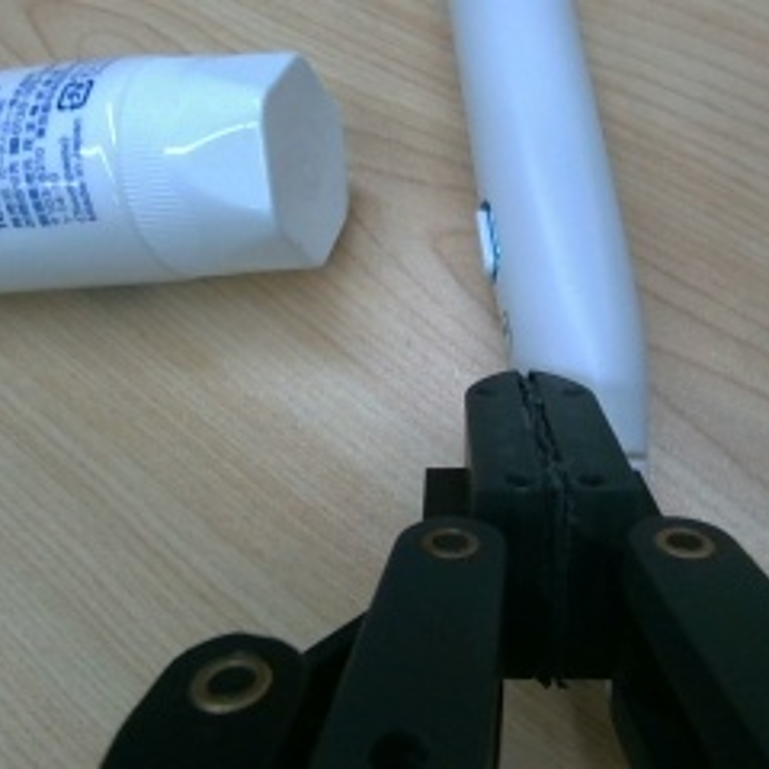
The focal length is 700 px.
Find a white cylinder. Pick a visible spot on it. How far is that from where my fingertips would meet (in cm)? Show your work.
Where the fingertips would meet: at (518, 424), depth ≈ 11.2 cm
White cylinder: at (145, 168), depth ≈ 11.0 cm
Forward = object depth − fingertip depth = 11.0 − 11.2 = -0.2 cm
Right of the fingertips ≈ -5.9 cm
Down from the fingertips ≈ -4.1 cm
Total distance = √(forward² + right² + down²) = √((-0.2)² + (-5.9)² + (-4.1)²) = 7.2 cm
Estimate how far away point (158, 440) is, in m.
0.134
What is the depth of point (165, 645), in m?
0.122
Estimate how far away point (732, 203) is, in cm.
13.9
